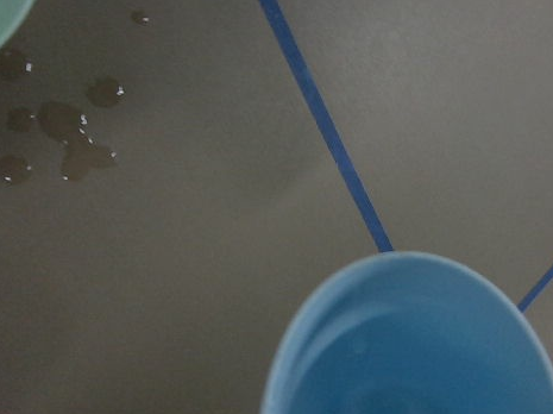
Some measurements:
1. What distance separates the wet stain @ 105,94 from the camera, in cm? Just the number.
25.1
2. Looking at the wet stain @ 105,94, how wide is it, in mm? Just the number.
14
